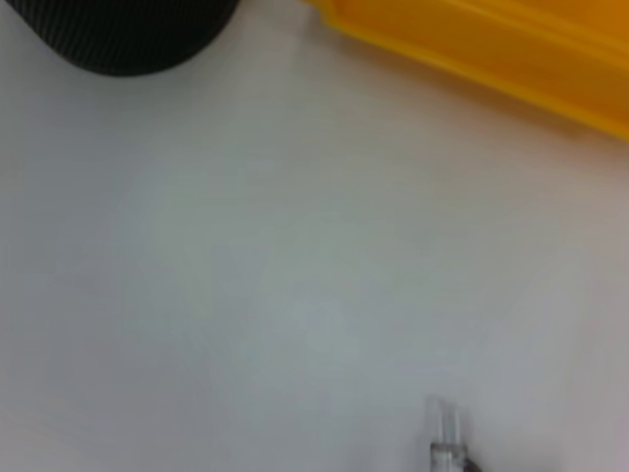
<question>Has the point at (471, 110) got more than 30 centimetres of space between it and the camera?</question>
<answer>No</answer>
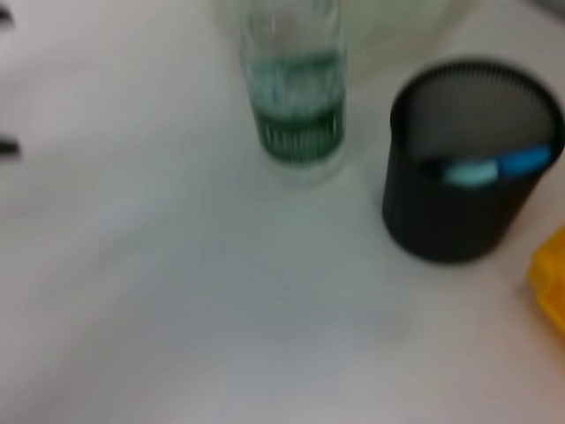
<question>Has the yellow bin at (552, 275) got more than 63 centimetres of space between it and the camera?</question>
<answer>No</answer>
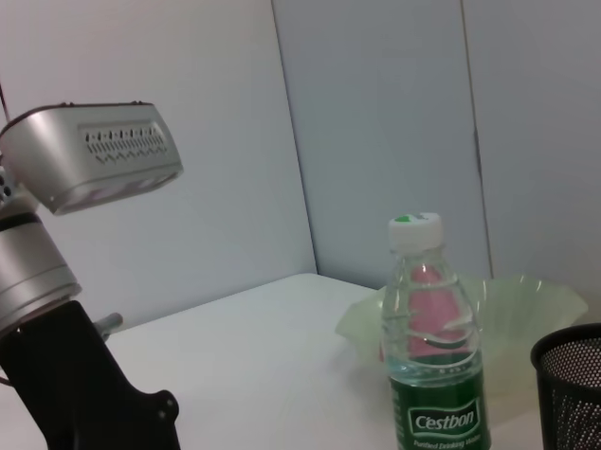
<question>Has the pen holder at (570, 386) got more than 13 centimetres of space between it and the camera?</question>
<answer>Yes</answer>
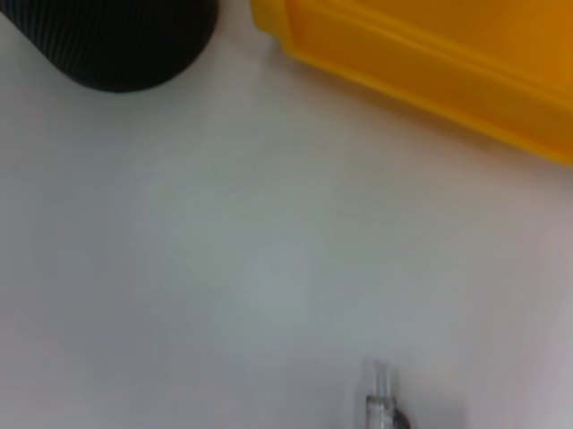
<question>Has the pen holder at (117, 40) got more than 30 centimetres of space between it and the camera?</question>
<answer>No</answer>
